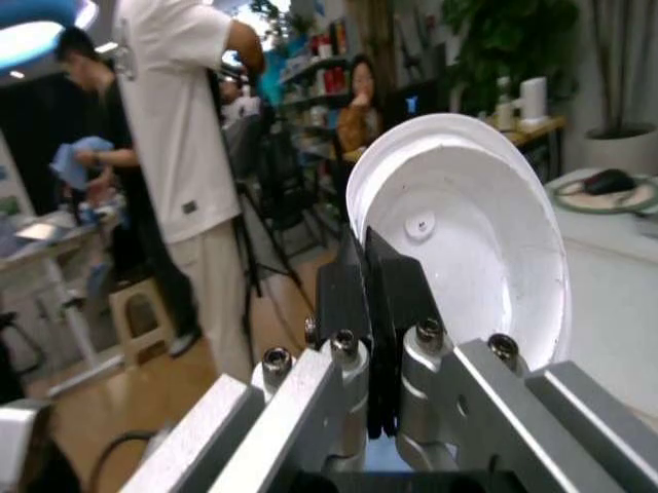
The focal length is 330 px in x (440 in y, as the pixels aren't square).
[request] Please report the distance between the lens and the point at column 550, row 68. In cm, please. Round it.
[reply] The depth is 245 cm.
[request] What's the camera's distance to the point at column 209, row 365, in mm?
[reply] 1974 mm.
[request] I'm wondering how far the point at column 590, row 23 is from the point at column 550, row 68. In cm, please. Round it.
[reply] Just about 30 cm.
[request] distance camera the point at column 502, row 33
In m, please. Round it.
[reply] Maybe 2.36 m.
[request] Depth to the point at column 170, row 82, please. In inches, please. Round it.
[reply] Roughly 43 in from the viewpoint.
